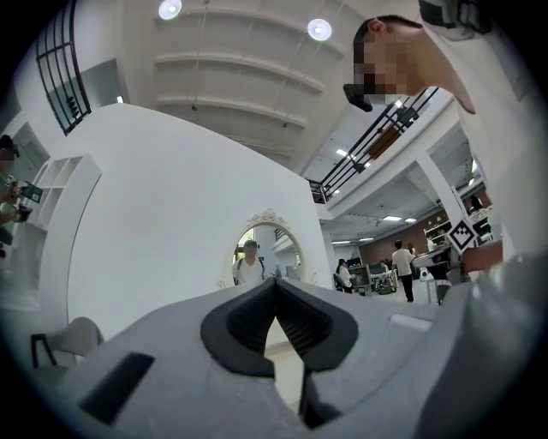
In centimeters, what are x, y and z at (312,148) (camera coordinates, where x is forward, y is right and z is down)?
(433.4, 140.5, -249.1)

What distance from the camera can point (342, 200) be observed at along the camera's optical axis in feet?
9.64

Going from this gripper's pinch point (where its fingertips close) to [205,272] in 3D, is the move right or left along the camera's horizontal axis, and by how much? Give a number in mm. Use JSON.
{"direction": "left", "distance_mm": 378}

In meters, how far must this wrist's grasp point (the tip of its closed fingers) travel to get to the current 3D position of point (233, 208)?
0.77

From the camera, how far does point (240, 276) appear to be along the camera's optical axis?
68.0 centimetres

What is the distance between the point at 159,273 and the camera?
0.52 metres

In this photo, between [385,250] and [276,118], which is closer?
[276,118]

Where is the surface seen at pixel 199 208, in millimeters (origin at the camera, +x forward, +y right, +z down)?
(747, -466, -48)

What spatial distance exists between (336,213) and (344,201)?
0.40m

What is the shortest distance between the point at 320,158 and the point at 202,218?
5.88m

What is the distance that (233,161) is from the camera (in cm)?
100.8

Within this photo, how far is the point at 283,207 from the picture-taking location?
974 mm

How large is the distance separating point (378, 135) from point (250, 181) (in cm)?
351.2

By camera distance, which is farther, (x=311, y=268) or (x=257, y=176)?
(x=257, y=176)

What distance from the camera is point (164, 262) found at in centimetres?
55.7

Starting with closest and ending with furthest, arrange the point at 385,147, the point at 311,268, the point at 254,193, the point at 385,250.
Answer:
the point at 311,268 → the point at 254,193 → the point at 385,147 → the point at 385,250

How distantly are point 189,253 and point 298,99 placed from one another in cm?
519.5

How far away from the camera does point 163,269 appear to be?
0.54 m

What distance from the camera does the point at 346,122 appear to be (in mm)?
3774

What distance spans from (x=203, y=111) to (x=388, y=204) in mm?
6754

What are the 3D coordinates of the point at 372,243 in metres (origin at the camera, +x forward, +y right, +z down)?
(5.839, 5.227, 1.428)

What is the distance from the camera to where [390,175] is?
1.76 meters

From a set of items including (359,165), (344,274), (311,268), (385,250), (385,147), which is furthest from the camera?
(385,250)

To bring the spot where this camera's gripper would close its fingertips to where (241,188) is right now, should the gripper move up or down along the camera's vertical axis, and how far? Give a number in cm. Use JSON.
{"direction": "up", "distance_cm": 25.9}

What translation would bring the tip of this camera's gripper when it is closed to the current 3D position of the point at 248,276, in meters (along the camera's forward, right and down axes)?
(0.599, -0.156, 0.300)

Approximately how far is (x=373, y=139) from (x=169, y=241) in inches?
165.67

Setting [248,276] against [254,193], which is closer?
[248,276]
